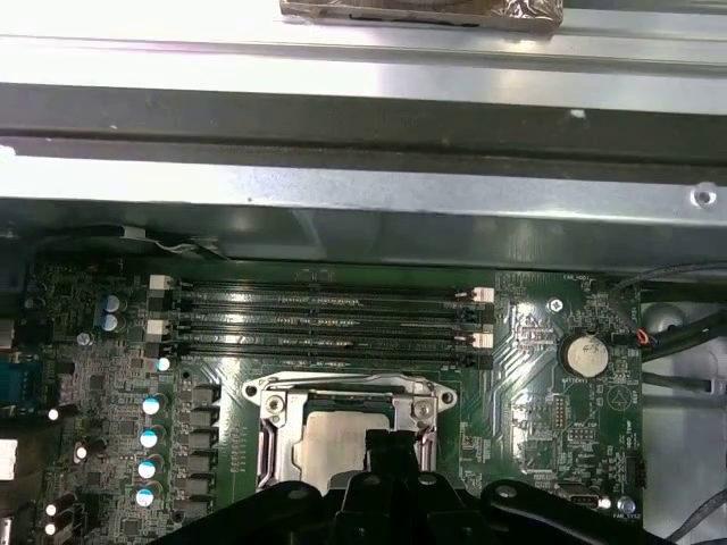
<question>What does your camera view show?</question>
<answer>A black gripper is over a green computer motherboard with a processor in its socket, set inside a metal case.</answer>
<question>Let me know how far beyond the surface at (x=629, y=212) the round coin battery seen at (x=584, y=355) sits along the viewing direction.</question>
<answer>14.0 cm</answer>
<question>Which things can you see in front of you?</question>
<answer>Motherboard, processor socket, memory slots, coin battery, capacitors, cables, metal case</answer>
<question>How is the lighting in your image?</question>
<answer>Uneven, with bright glare on the metal at the top</answer>
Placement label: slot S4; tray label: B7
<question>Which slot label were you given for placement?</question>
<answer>S4</answer>
